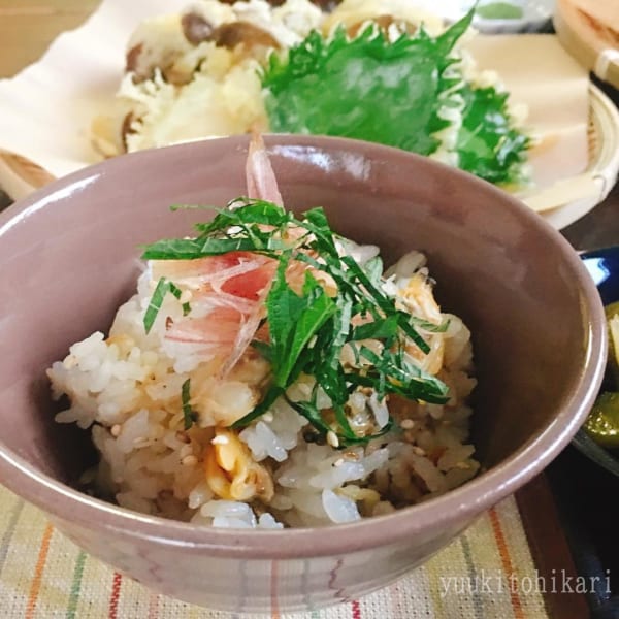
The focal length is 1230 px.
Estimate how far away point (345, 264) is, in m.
0.246
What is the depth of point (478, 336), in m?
0.271
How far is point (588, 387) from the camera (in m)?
0.222
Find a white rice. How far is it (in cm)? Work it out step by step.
Position in the image: (273, 440)
Opposite edges: (57, 415), (465, 436)
Size in the image = √((465 − 57)² + (436 − 415)²) = 409 px
Physical size ≈ 8.2 cm
Depth = focal length × physical size / size in the image = 1230 × 8.2 / 409 = 24.7 cm
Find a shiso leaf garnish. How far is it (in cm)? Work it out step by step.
Position in the image: (314, 317)
Opposite edges: (213, 220), (444, 401)
Size in the image = √((444 − 213)² + (401 − 220)²) = 293 px
Physical size ≈ 5.8 cm
Depth = focal length × physical size / size in the image = 1230 × 5.8 / 293 = 24.3 cm
